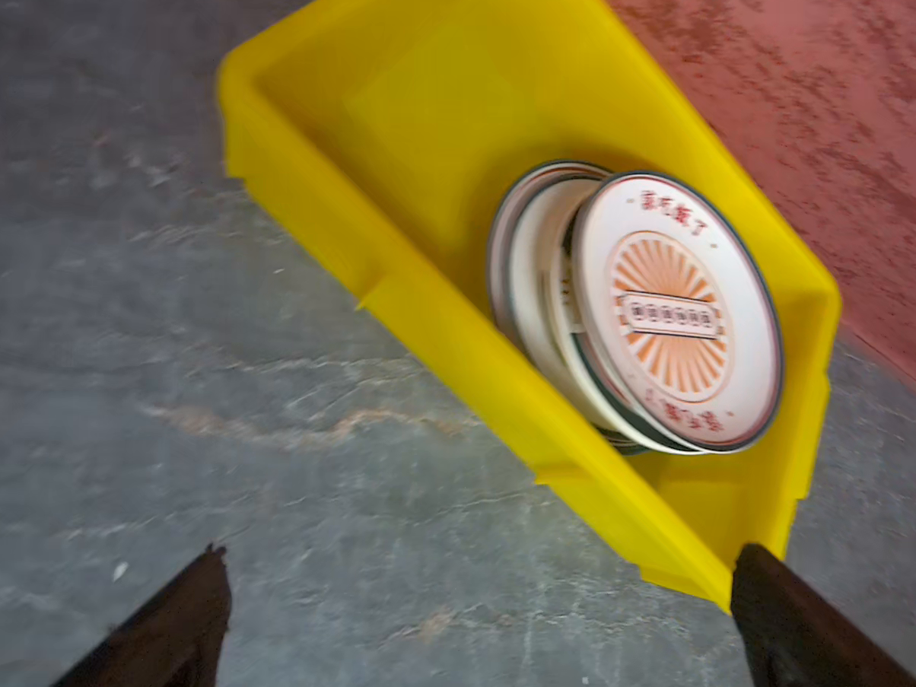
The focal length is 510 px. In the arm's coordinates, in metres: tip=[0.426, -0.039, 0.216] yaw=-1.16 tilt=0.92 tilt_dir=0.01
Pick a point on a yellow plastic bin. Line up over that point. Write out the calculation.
Yellow plastic bin: pixel (459, 67)
Spot straight below the gripper: (293, 523)
Gap right in the picture ≈ 0.083 m
Gap up in the picture ≈ 0.296 m
Picture right, in the arm's axes = (cos(yaw), sin(yaw)) = (cos(-1.16), sin(-1.16)) = (0.399, -0.917)
Picture up, in the arm's axes = (-sin(yaw), cos(yaw)) = (0.917, 0.399)
Move = gap right × picture right + gap up × picture up = 0.083 × (0.399, -0.917) + 0.296 × (0.917, 0.399) = (0.305, 0.042) m
Goal = tip + move = (0.426, -0.039) + (0.305, 0.042) = (0.731, 0.003) m
Distance to move = √(0.305² + 0.042²) = 0.308 m
Lined up to begin with (within 0.02 m)? 0.308 ≥ 0.02, so no
